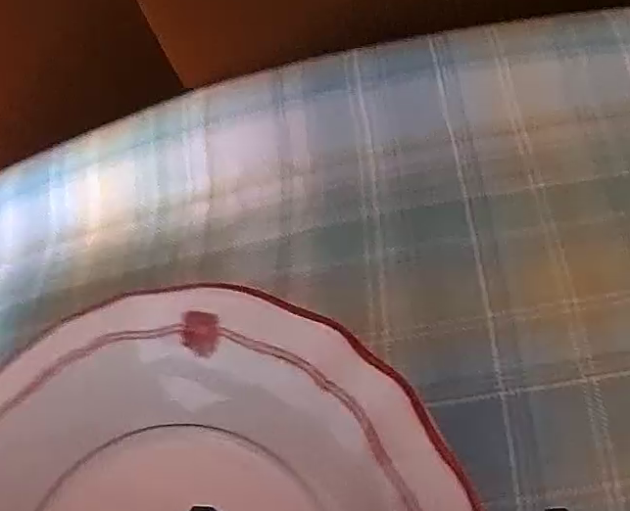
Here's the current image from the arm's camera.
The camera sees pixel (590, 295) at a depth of 155 millimetres.
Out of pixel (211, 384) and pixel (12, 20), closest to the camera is pixel (211, 384).
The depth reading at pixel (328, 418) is 126 millimetres.
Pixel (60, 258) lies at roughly 239 millimetres from the camera.
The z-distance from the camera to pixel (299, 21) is 233 millimetres.
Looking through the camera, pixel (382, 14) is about 235 millimetres away.
